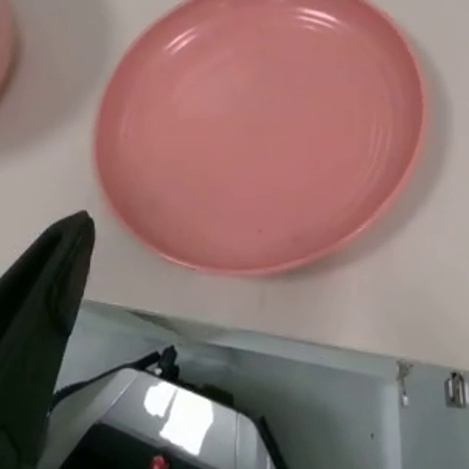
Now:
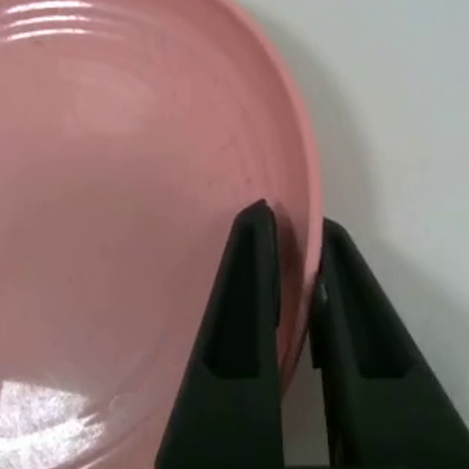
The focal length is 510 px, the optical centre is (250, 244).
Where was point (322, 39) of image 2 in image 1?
[418, 51]
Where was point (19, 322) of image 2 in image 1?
[253, 179]
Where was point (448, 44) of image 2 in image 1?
out of view
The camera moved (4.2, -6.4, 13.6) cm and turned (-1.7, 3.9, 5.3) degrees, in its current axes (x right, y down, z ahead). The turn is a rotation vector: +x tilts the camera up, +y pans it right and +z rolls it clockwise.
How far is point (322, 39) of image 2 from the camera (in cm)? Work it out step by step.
Same point in image 1: (418, 51)
Lens distortion: small
Without the rotation = (418, 51) rotated by (1.7, -3.9, -5.3) degrees = (363, 24)
Shift in x = 363 − 322 = 41 px
Pixels from centre = 363 − 250 = 113 px
Depth = (focal length × move right − pixels from centre × move ahead) ÷ shift = (510 × 4.2 − 113 × 13.6) ÷ 41 = (2142 − 1536.8) ÷ 41 = 605.2 ÷ 41 = 14.8 cm
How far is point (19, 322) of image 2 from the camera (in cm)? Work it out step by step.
Same point in image 1: (253, 179)
Lens distortion: small
Without the rotation = (253, 179) rotated by (1.7, -3.9, -5.3) degrees = (211, 165)
Shift in x = 211 − 19 = 192 px
Pixels from centre = 211 − 250 = -39 px
Depth = (focal length × move right − pixels from centre × move ahead) ÷ shift = (510 × 4.2 − (-39) × 13.6) ÷ 192 = (2142 − (-530.4)) ÷ 192 = 2672.4 ÷ 192 = 13.9 cm
